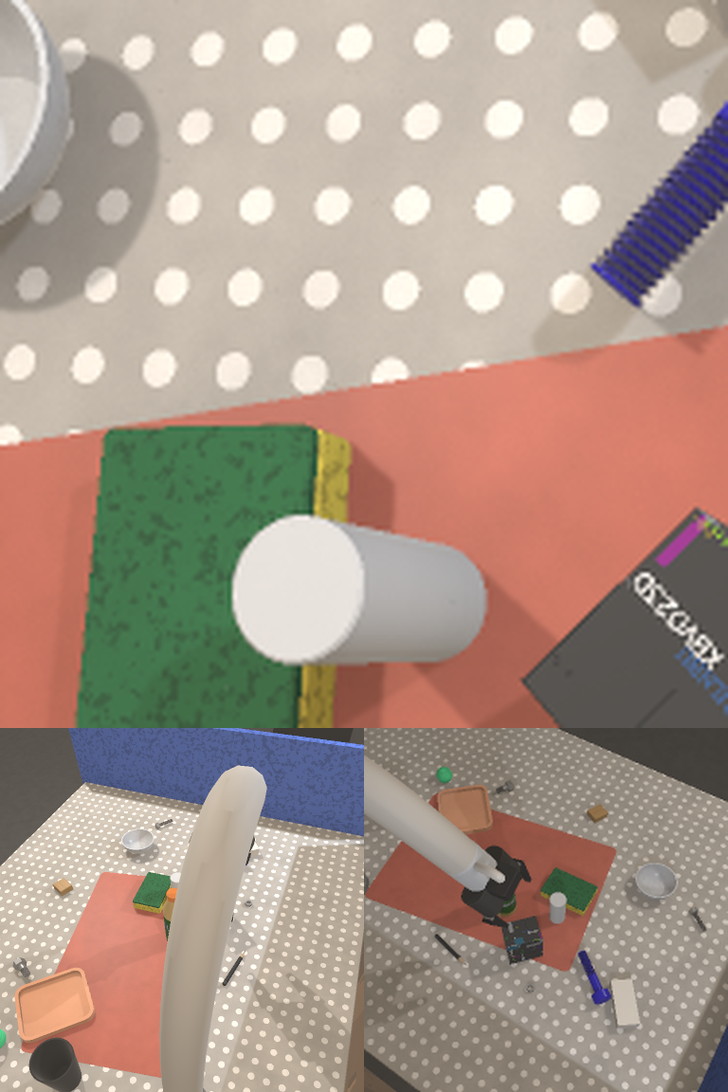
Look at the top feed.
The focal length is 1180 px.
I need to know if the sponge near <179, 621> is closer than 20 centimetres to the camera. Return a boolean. false
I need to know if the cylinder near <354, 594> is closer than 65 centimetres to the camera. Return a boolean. true
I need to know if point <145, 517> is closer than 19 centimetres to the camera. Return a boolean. false
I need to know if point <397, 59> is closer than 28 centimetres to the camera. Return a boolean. false
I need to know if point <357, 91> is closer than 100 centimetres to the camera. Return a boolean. true
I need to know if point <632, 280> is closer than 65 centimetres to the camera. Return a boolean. true
